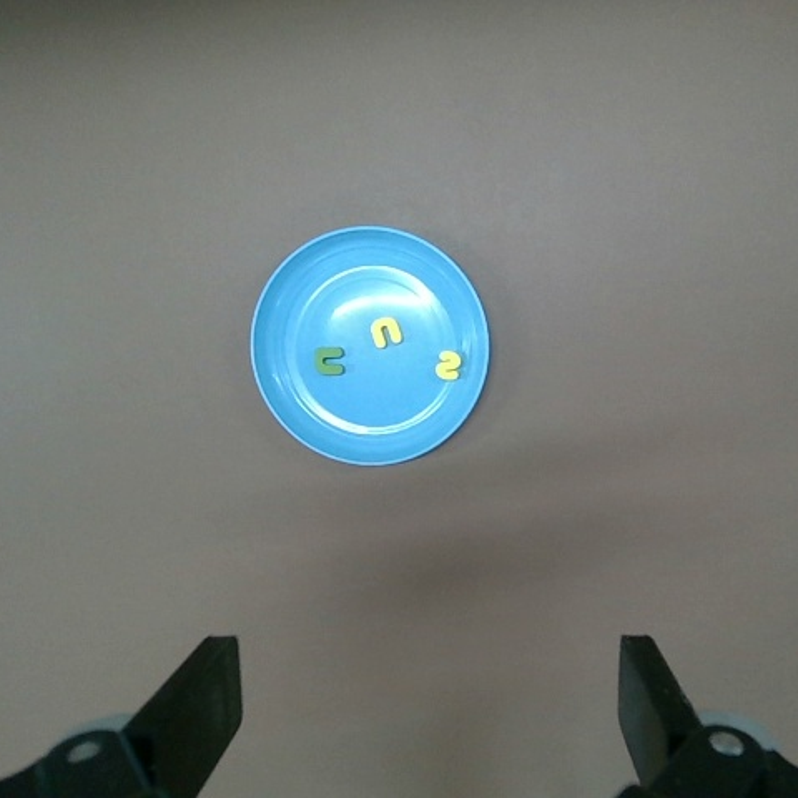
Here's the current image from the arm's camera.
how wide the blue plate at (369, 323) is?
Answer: 19.7 centimeters
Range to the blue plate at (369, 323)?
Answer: 54.7 centimeters
